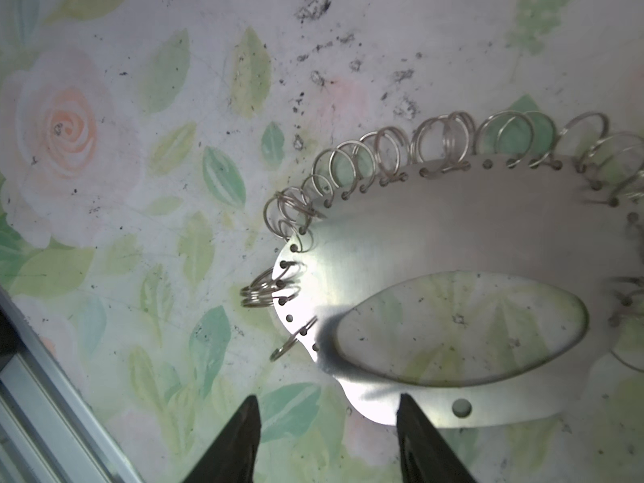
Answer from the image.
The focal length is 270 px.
Find the distance between the surface at column 259, row 215 and the camera. I need it in cm. Reply in plain English. The depth is 14.9 cm.
Estimate the camera's range to the surface at column 64, row 310. I need it in cm. Reply in plain English. Depth: 16.9 cm.
Give the depth of the surface at column 332, row 228 relative to the camera. I need it in cm. Reply in plain English. The camera is 14.1 cm from the surface at column 332, row 228.
What depth would a depth sensor at the camera report for the surface at column 561, row 217? I need it in cm. Reply in plain English. Roughly 12.3 cm from the viewpoint.
Along the viewing direction, how far away is the surface at column 539, row 62? I need it in cm. Reply in plain English. Maybe 12.7 cm.
